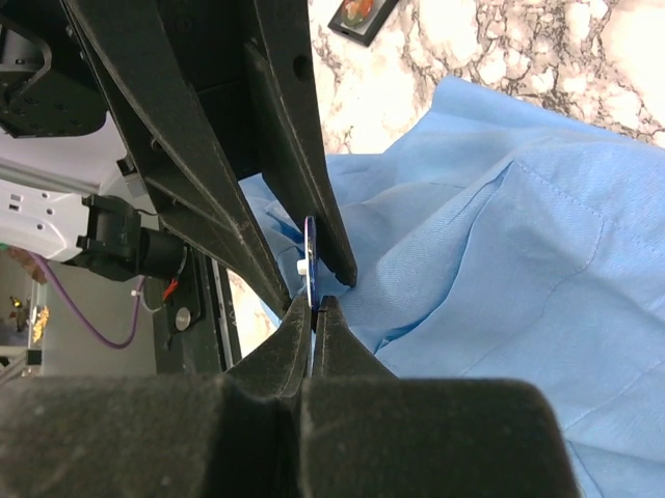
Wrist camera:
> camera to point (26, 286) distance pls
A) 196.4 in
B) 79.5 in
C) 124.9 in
B)
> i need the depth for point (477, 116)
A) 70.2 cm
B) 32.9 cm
B)
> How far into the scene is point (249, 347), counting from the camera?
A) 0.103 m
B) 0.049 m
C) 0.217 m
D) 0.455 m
D)
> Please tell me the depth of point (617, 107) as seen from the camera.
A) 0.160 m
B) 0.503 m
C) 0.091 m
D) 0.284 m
D)
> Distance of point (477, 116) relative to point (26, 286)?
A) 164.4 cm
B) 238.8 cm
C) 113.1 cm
B)
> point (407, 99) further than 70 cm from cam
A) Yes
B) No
B)
